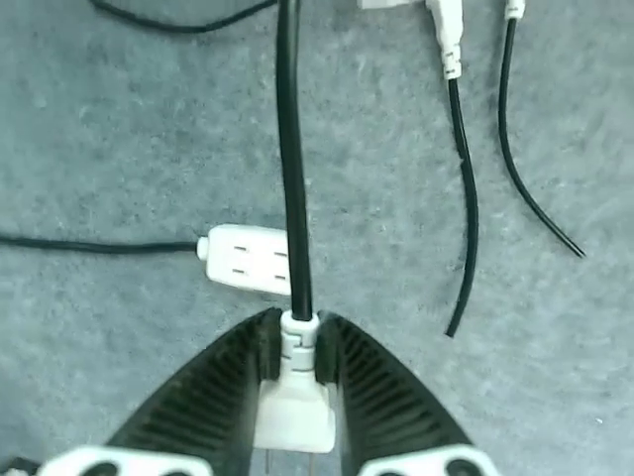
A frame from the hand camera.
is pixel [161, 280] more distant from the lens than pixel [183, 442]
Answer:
yep
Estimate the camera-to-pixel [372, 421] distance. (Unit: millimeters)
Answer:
roughly 88 millimetres
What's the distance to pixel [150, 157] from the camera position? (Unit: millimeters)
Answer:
roughly 234 millimetres
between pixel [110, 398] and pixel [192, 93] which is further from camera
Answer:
pixel [110, 398]
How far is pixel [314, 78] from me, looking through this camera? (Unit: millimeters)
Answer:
roughly 221 millimetres
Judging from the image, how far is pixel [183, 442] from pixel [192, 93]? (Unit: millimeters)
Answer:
roughly 187 millimetres
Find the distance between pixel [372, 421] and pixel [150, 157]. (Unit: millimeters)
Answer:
roughly 195 millimetres
